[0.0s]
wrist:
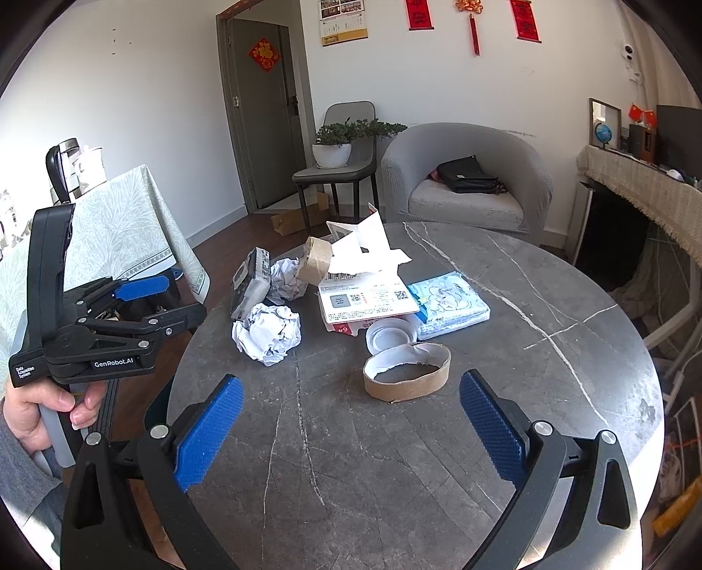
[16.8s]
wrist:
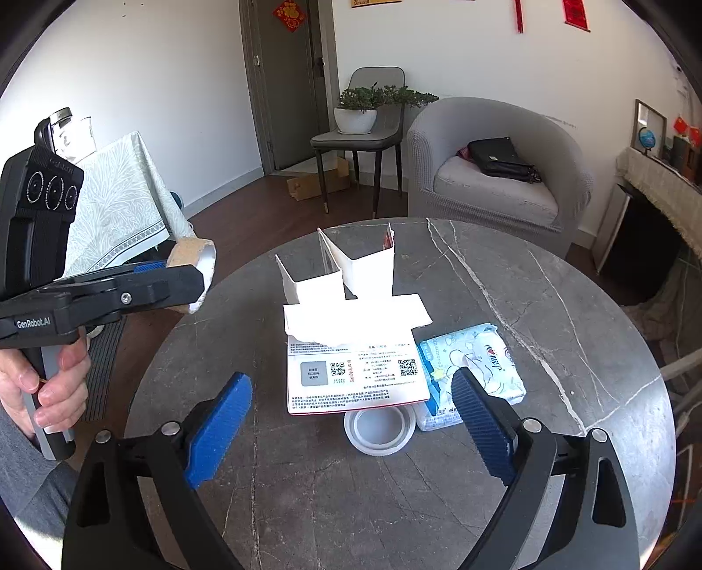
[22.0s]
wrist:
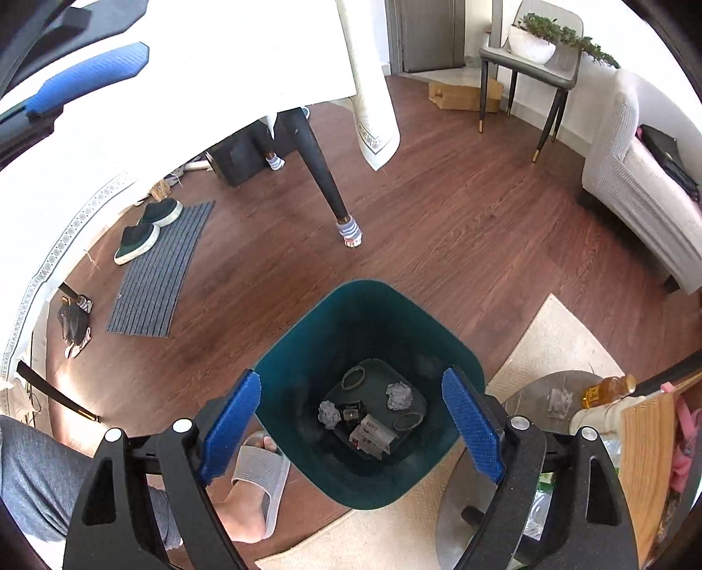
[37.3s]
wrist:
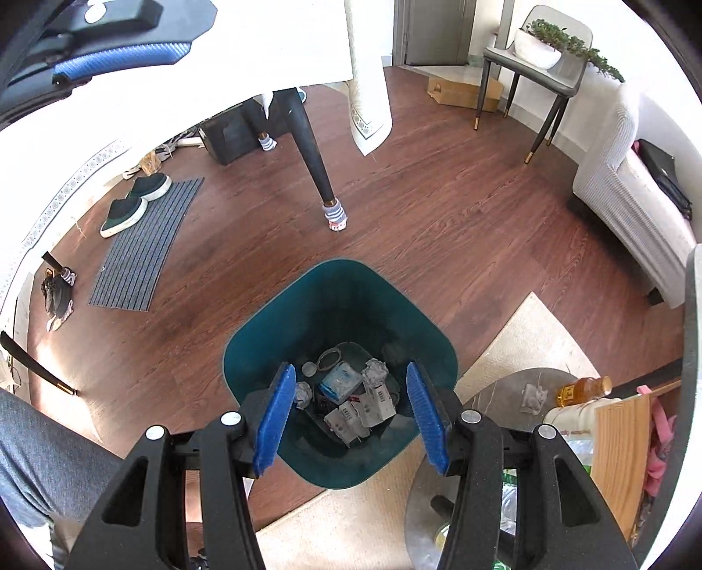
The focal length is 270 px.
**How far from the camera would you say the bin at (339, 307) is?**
43.6 centimetres

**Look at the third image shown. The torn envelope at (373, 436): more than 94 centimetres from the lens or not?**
no

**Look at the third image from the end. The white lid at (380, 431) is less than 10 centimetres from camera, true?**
no

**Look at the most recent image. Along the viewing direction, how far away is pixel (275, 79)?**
26.4 centimetres

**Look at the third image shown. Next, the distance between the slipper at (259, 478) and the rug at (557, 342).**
73.5 centimetres

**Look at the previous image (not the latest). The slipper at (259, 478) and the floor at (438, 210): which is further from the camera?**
the floor

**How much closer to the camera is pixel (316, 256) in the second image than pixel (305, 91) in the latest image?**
95.1 centimetres

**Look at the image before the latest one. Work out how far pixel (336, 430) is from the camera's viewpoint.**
48.7 centimetres

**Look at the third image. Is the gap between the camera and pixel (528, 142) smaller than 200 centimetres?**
yes

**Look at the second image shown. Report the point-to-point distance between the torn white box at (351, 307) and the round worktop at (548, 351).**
16.2 centimetres

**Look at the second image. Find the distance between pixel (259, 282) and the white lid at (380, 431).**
17.8 centimetres

